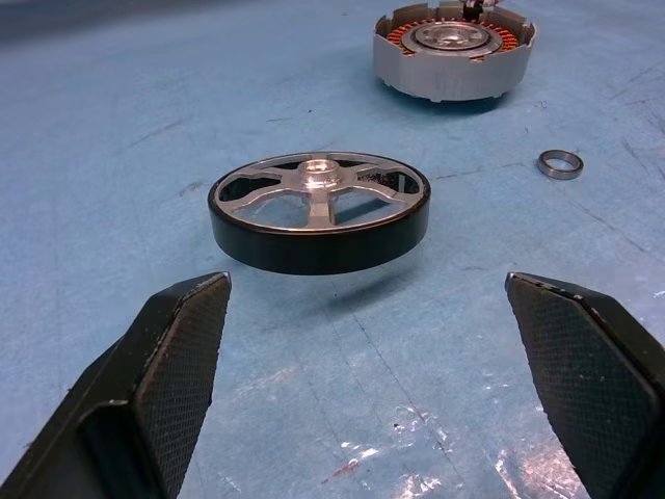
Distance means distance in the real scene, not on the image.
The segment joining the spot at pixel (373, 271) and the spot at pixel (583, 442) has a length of 10.5 centimetres.
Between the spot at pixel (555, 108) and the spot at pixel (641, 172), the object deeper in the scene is the spot at pixel (555, 108).
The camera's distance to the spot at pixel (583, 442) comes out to 7.4 centimetres.
